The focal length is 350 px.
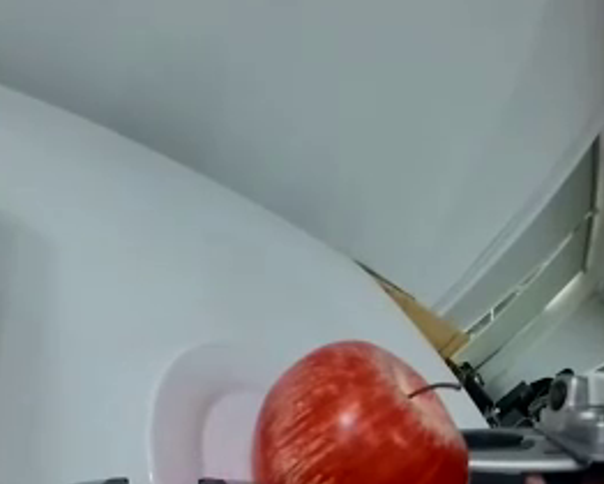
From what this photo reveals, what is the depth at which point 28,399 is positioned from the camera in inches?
3.22

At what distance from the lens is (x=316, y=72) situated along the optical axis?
0.722 metres

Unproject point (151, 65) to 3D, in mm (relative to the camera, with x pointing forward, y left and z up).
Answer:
(530, 223, 303)

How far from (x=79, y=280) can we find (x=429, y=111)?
1012 mm

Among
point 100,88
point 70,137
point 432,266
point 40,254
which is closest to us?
point 40,254

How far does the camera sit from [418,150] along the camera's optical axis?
104.4 centimetres

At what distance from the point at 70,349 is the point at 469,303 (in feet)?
9.821

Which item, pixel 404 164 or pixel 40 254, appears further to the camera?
pixel 404 164

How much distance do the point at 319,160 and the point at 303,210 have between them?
0.439 ft

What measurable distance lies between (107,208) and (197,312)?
0.370 feet

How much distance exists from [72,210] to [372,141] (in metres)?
0.817

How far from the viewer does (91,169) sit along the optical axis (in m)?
0.281

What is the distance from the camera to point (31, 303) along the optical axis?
115 millimetres

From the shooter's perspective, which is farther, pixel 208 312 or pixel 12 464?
pixel 208 312

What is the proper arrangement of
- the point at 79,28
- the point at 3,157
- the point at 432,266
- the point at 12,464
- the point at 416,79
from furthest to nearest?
the point at 432,266 > the point at 416,79 > the point at 79,28 > the point at 3,157 > the point at 12,464

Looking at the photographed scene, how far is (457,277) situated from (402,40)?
1.279 meters

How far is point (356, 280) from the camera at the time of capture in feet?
2.221

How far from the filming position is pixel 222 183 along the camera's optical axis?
0.734 meters

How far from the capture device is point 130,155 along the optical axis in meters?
0.396

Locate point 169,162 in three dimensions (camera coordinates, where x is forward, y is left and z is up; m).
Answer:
(0.489, 0.183, 0.122)

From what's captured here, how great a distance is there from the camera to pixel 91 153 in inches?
12.51

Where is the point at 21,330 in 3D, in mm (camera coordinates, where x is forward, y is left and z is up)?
(101, 105, -31)
